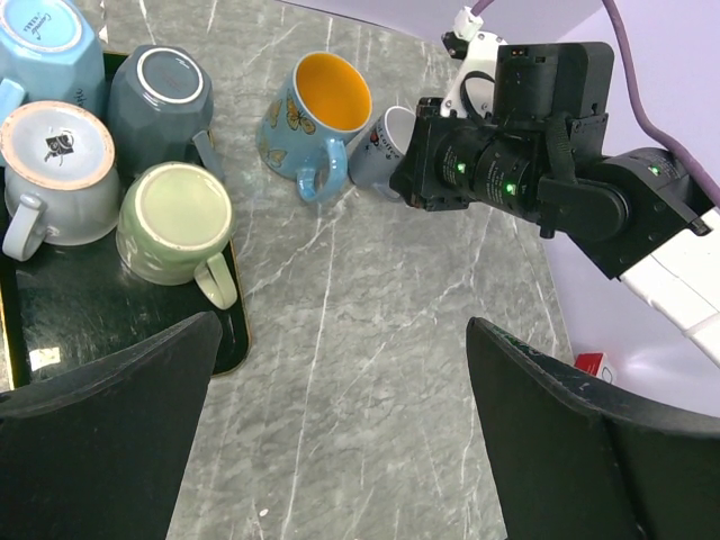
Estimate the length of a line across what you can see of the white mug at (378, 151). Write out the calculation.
Physical span: about 9.5 cm
Edge pixels: (372, 187), (387, 109)
Apparent span = sqrt((387 - 372)^2 + (187 - 109)^2) = 79 px
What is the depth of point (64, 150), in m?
0.307
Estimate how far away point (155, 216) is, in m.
0.327
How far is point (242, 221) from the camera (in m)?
0.461
